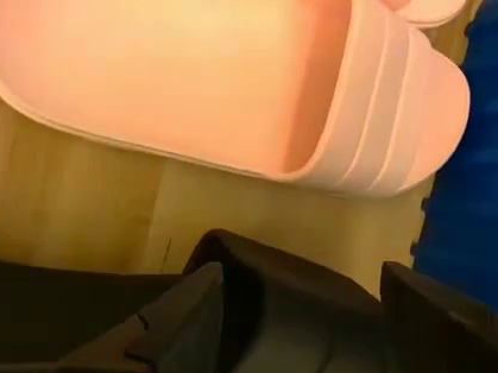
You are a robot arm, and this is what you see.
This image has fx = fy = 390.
[request] What about the pink slide near x=302, y=93, within 4.6 centimetres of the jaw tips?
[reply] no
